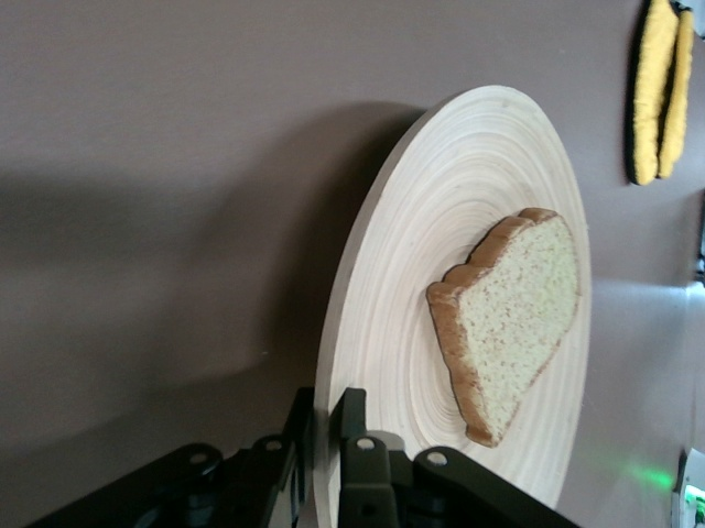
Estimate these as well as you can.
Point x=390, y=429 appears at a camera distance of 206 mm.
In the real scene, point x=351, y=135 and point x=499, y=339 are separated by 144 mm, point to point.
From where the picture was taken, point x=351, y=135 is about 215 mm away.
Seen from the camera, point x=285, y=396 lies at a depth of 199 mm.
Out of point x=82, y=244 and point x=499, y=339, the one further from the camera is point x=499, y=339.
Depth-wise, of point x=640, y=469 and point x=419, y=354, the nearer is point x=419, y=354.
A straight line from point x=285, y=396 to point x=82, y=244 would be 107 mm long.
